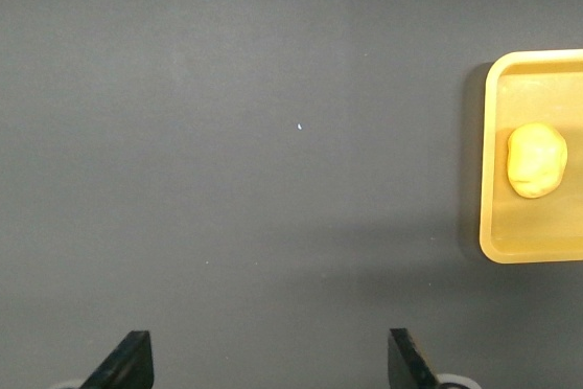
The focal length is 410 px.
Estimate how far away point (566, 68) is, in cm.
49.4
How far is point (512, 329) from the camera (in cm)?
56.8
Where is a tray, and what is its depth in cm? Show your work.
Position in the image: (570, 89)
Edges: (553, 51), (553, 260)
Apparent span = 260 - 51 = 209 px
Real span ≈ 26.0 cm
Distance = focal length * real span / apparent span = 410 * 26.0 / 209 = 51.0 cm
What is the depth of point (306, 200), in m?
0.532
